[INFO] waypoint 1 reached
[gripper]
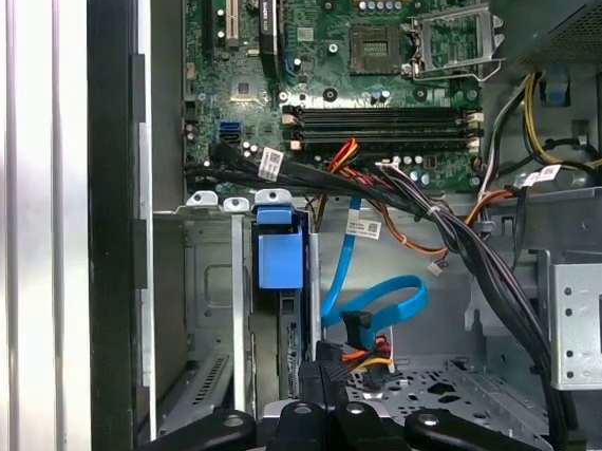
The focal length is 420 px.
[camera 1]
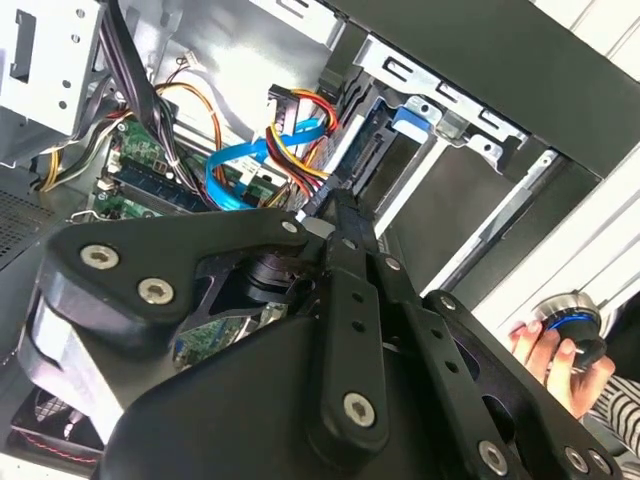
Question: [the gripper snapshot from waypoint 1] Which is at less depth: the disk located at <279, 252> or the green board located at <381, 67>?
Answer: the disk

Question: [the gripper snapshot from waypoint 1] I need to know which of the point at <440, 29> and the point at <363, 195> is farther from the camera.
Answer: the point at <440, 29>

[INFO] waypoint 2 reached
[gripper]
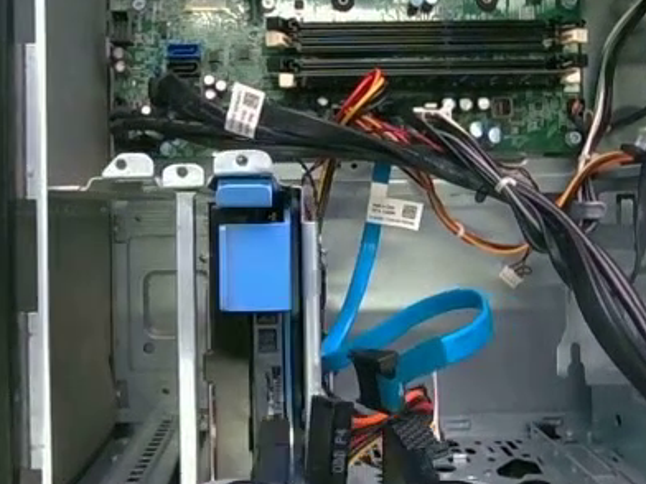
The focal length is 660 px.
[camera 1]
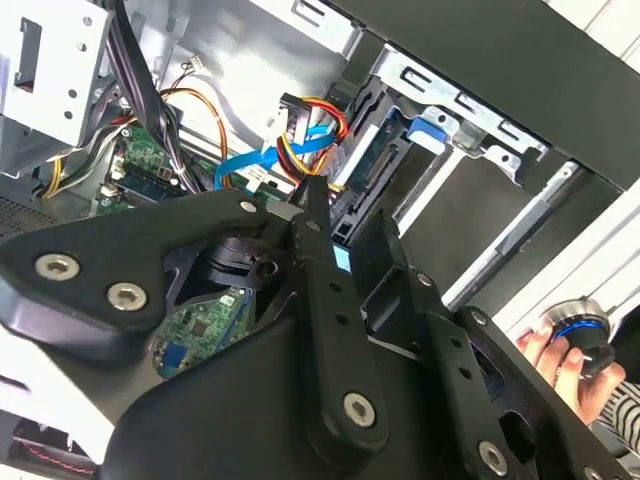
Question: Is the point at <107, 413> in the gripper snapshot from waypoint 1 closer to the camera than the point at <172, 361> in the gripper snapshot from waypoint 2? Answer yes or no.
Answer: yes

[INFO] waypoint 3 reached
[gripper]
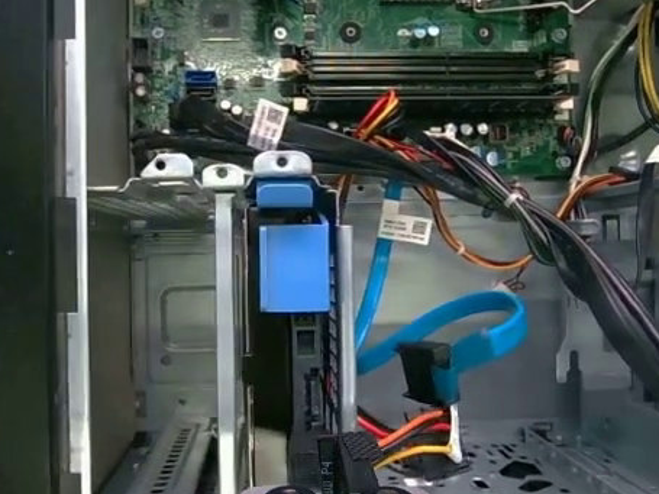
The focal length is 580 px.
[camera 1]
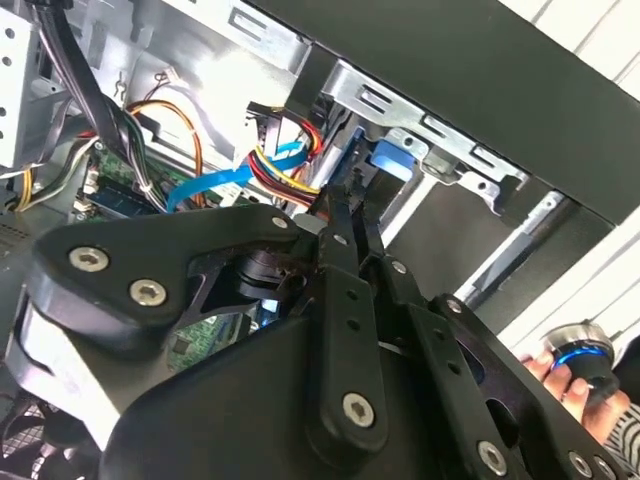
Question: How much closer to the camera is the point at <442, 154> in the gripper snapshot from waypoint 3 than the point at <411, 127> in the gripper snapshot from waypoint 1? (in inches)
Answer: 2.8 inches

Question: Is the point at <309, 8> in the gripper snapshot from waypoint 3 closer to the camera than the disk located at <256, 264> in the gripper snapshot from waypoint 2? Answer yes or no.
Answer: no

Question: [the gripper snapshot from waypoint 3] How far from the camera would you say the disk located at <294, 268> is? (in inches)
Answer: around 6.9 inches

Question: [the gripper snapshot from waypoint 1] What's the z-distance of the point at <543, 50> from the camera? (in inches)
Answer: around 11.7 inches

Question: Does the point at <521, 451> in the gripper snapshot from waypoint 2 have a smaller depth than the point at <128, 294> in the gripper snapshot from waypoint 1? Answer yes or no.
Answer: no

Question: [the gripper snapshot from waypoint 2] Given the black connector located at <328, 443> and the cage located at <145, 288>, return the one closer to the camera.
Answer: the black connector

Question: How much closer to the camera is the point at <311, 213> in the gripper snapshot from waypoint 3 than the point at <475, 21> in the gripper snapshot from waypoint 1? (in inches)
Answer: 6.4 inches

